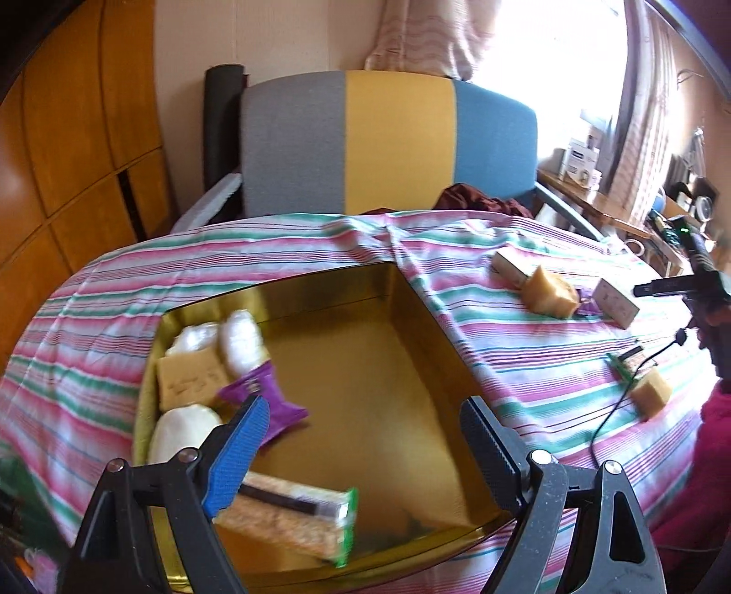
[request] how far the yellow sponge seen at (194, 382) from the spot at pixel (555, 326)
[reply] Roughly 433 millimetres.
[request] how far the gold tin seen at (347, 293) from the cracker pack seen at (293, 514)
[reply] Roughly 236 millimetres.
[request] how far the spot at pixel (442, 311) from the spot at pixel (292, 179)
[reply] Roughly 799 millimetres.
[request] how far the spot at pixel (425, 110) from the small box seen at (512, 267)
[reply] Roughly 726 millimetres.
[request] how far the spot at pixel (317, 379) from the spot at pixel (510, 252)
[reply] Roughly 337 millimetres.
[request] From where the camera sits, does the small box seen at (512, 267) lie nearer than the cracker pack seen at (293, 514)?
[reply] no
